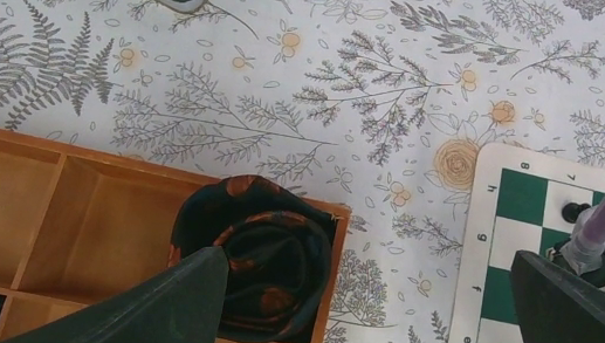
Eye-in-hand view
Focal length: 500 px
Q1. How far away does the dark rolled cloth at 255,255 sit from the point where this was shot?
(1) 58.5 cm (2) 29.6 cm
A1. 2

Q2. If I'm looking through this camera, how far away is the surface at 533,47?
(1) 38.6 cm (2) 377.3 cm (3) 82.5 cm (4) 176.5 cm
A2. 1

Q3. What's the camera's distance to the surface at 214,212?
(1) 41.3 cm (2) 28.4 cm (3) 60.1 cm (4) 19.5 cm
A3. 2

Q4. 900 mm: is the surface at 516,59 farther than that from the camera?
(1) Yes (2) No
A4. 2

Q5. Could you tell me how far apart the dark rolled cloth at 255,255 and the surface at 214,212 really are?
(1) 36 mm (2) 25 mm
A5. 1

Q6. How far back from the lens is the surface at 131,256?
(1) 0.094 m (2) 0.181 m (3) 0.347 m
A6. 3

